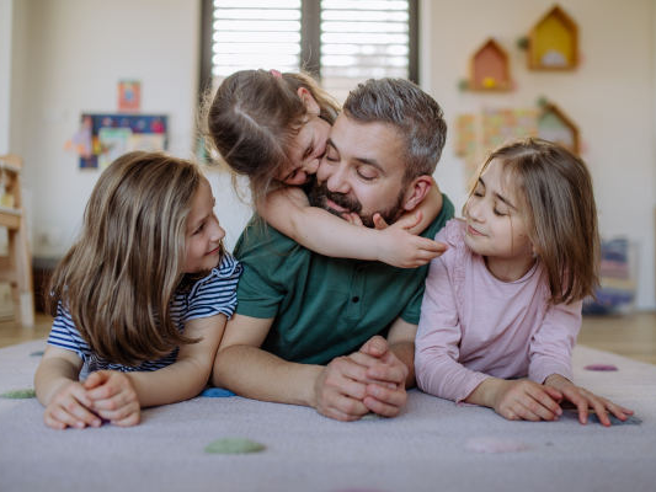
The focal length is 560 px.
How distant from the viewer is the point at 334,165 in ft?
3.77

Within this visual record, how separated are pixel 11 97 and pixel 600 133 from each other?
4021 millimetres

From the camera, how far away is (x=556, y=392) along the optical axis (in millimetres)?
894

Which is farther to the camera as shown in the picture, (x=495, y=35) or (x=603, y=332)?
(x=495, y=35)

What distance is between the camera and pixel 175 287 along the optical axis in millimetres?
1007

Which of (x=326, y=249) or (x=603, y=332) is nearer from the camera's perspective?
(x=326, y=249)

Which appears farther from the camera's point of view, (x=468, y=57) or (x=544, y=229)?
(x=468, y=57)

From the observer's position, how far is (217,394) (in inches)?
42.0

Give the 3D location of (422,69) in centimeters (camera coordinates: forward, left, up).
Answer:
(407, -69, 129)

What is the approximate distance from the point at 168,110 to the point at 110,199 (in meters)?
3.16

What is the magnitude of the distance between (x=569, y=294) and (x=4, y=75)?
373cm

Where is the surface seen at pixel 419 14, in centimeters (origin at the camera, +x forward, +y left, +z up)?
(411, -67, 171)

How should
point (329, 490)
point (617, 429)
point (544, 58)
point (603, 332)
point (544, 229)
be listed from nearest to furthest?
1. point (329, 490)
2. point (617, 429)
3. point (544, 229)
4. point (603, 332)
5. point (544, 58)

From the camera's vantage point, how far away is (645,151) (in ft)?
13.4

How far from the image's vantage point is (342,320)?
46.2 inches

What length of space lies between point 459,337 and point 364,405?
1.17 ft

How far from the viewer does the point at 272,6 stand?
4058mm

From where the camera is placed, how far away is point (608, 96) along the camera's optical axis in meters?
4.05

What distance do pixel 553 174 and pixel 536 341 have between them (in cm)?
34

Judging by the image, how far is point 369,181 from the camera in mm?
1127

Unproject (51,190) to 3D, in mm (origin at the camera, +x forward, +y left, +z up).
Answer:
(3911, 1903, 385)

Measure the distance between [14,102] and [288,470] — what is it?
380 cm

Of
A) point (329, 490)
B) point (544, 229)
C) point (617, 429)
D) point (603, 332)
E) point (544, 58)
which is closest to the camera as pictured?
point (329, 490)
